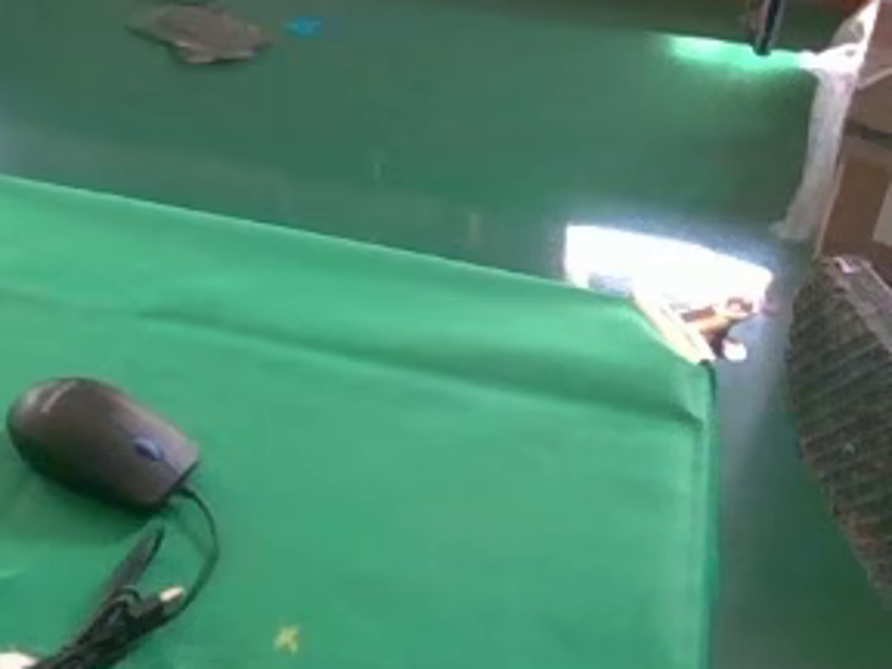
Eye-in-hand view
Which image half, left or right, should the arm drop a lid in so it shares a side with the black mouse?
Left.
If the black mouse were pushed sideways toward the image's nearest edge, would it go right or left?
Left.
